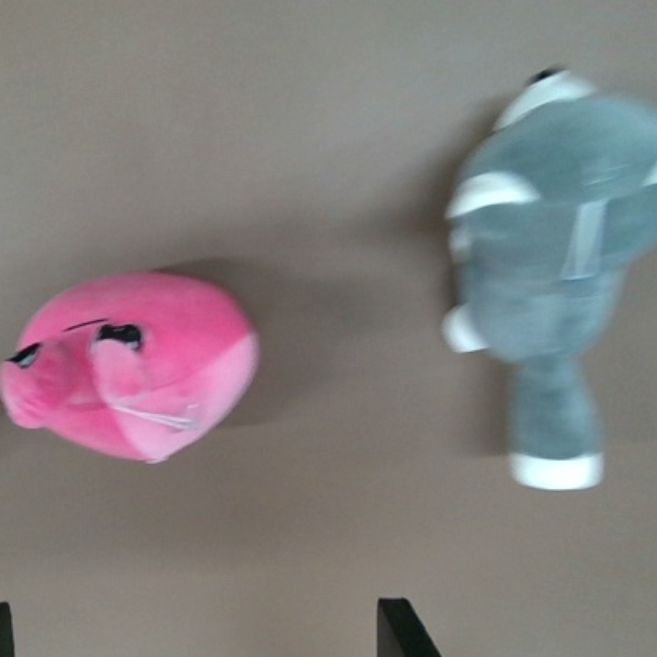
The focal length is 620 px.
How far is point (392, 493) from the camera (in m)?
0.574
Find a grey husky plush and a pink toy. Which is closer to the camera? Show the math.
Grey husky plush: at (582, 176), depth ≈ 32.1 cm
Pink toy: at (131, 363), depth ≈ 36.7 cm
Compare the depths: 32.1 < 36.7
Closer to the camera: grey husky plush
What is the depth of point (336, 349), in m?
0.537
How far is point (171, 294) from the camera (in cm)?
44.5
